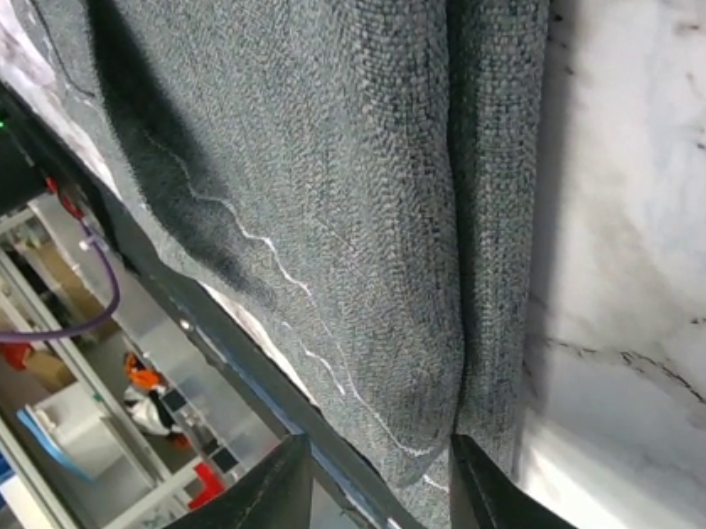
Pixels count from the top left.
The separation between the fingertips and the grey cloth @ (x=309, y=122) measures 7 cm.
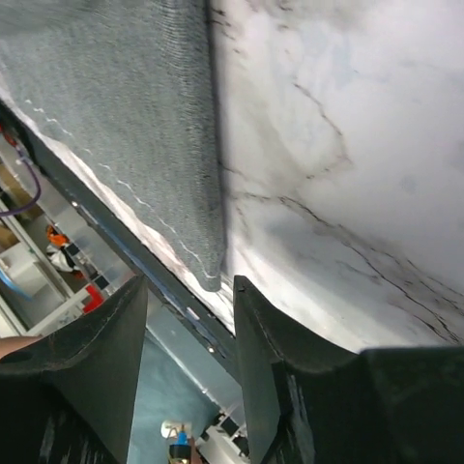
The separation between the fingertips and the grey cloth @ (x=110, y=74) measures 9 cm.
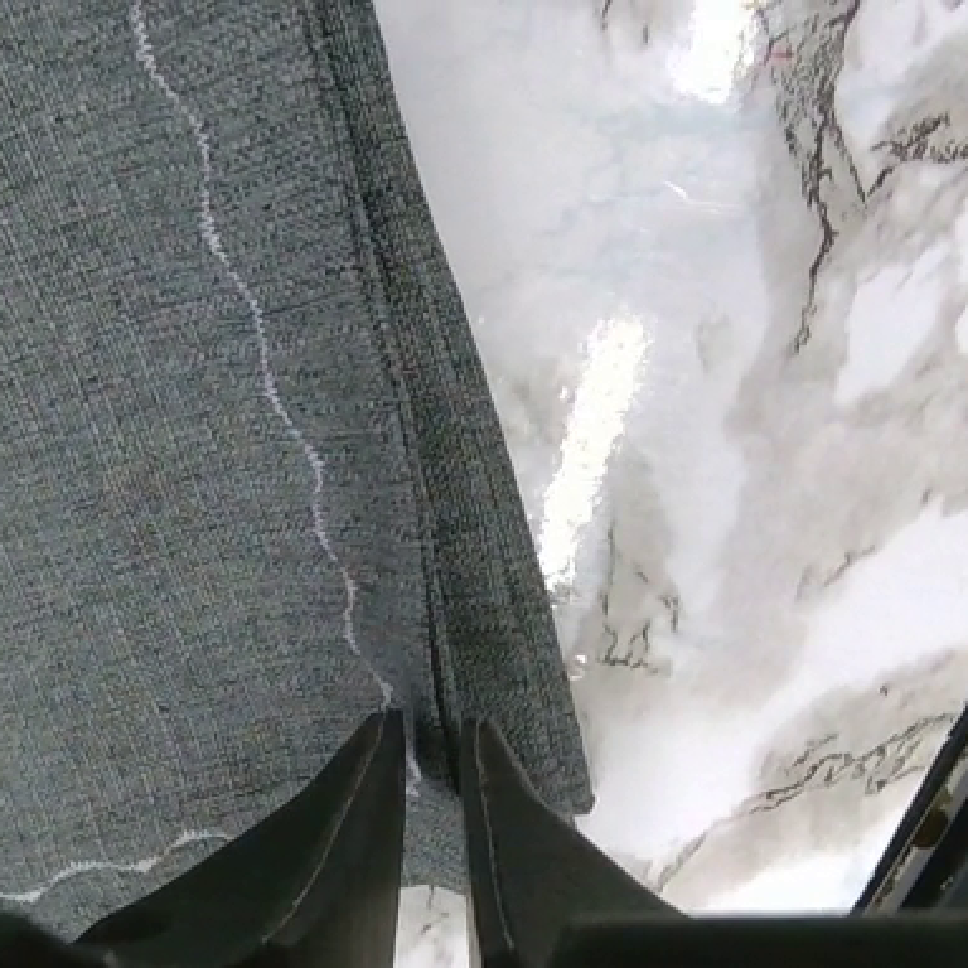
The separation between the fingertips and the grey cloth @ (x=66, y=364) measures 8 cm.
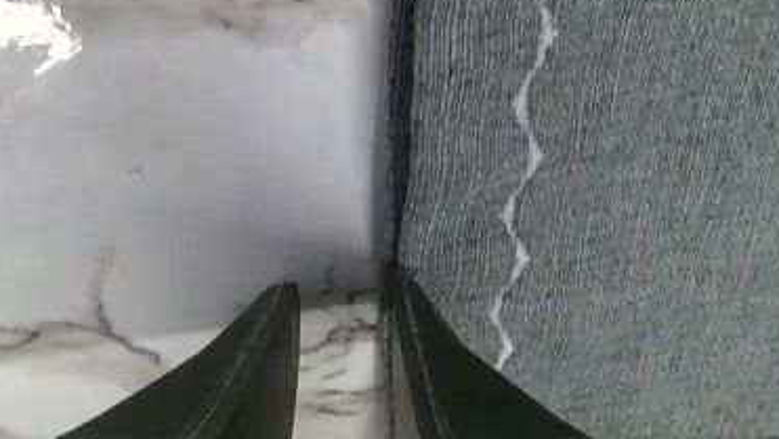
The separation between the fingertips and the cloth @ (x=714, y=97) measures 8 cm.
